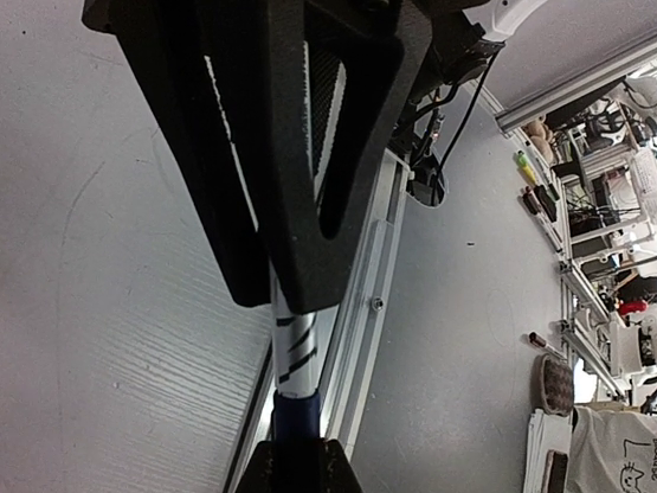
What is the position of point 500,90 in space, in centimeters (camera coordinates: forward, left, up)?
(63.5, -30.6, 27.3)

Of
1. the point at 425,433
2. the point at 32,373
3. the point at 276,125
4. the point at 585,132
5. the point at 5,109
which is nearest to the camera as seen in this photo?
the point at 276,125

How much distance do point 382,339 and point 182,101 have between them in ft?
1.015

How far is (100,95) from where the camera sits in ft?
0.842

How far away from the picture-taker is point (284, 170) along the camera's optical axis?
0.068 m

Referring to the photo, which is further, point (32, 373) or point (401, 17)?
point (32, 373)

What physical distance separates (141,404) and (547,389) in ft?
1.717

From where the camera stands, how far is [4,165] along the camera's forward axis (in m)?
0.201

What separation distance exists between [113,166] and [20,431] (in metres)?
0.187

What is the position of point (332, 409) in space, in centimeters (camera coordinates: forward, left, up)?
(29.5, -0.4, -12.6)

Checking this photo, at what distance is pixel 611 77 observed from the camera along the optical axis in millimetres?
501

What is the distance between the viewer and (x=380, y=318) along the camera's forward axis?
34.8 cm

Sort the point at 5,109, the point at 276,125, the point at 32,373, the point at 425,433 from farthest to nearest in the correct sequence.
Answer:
the point at 425,433
the point at 5,109
the point at 32,373
the point at 276,125

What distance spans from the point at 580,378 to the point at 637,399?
3.733 metres

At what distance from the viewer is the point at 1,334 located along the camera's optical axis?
0.179 meters

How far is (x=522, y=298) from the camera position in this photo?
1.771 feet

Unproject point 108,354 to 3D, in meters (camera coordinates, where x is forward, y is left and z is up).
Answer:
(0.219, 0.136, -0.068)

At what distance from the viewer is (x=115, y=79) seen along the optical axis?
26.8cm

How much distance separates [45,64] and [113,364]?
0.228 metres

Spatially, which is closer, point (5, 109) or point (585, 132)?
point (5, 109)

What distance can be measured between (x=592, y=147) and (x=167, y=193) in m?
3.071

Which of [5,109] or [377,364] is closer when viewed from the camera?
[5,109]

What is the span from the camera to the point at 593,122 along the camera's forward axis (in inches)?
97.13
